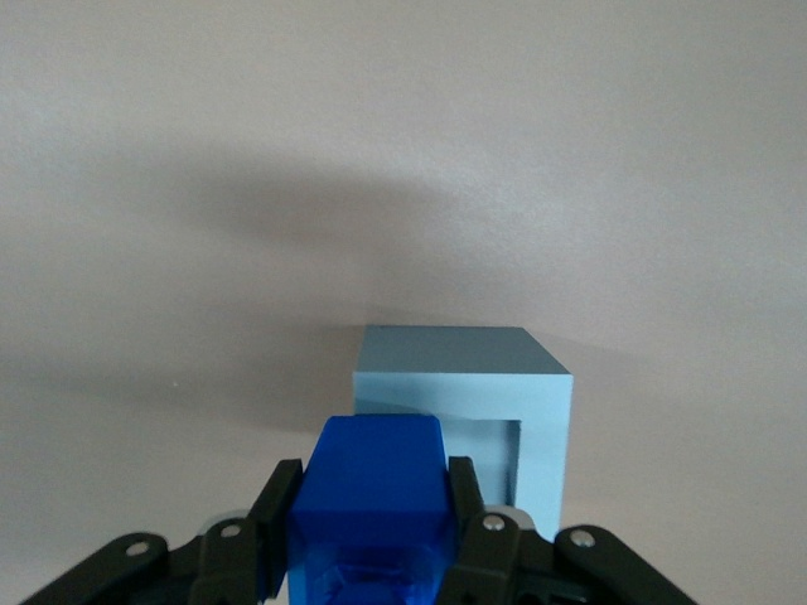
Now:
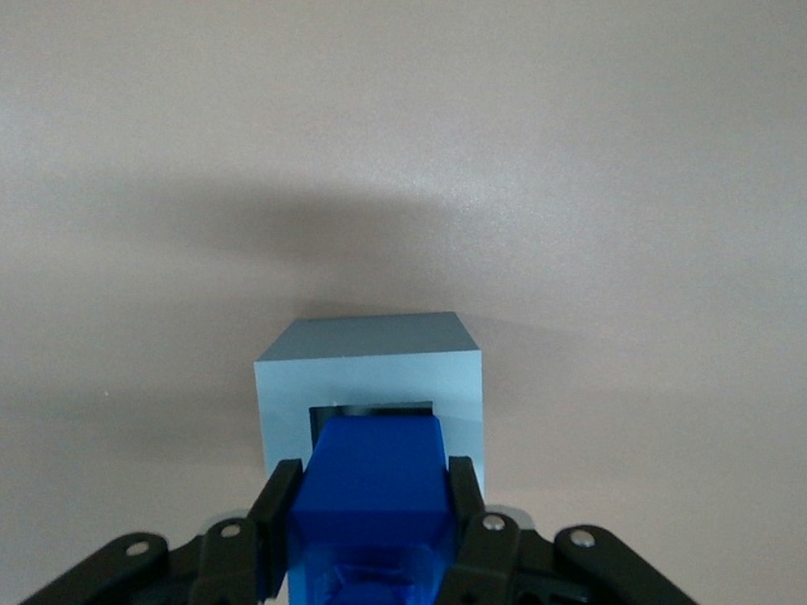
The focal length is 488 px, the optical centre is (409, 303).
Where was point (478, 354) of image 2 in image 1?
[569, 379]
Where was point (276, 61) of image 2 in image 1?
[368, 66]
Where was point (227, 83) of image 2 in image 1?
[317, 86]
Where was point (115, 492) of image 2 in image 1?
[173, 480]
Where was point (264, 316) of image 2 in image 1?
[334, 319]
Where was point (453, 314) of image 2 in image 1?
[523, 330]
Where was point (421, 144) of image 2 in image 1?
[505, 159]
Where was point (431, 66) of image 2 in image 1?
[522, 81]
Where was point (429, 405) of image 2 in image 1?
[516, 424]
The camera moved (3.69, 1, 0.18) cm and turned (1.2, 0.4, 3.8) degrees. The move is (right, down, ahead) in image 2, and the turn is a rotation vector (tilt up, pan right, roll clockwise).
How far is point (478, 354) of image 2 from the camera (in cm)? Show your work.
Same point in image 1: (569, 379)
Lens distortion: small
Without the rotation = (569, 379) rotated by (-1.2, -0.4, -3.8) degrees = (571, 379)
Parallax in x = 571 - 478 = 93 px
Pixels from centre = 571 - 409 = 162 px
Depth = (focal length * move right - pixels from centre * move ahead) / parallax = (488 * 3.69 - 162 * 0.18) / 93 = (1800.72 - 29.16) / 93 = 1771.56 / 93 = 19.0 cm
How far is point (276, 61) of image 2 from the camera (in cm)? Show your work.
Same point in image 1: (368, 66)
Lens distortion: small
Without the rotation = (368, 66) rotated by (-1.2, -0.4, -3.8) degrees = (350, 82)
Parallax in x = 350 - 276 = 74 px
Pixels from centre = 350 - 409 = -59 px
Depth = (focal length * move right - pixels from centre * move ahead) / parallax = (488 * 3.69 - (-59) * 0.18) / 74 = (1800.72 - (-10.62)) / 74 = 1811.34 / 74 = 24.5 cm
